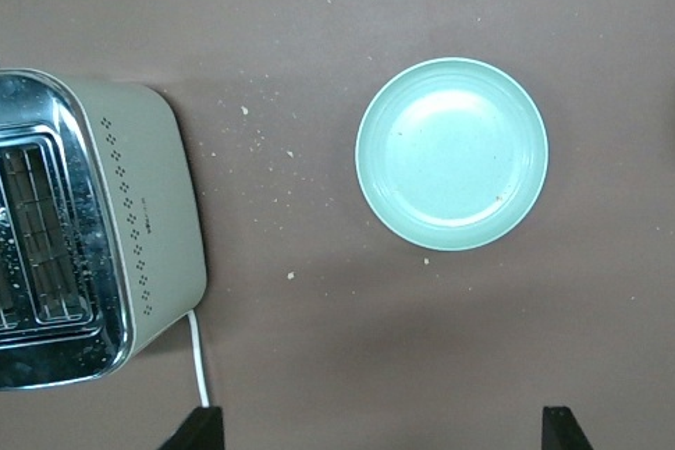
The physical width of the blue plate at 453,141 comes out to 7.8in.
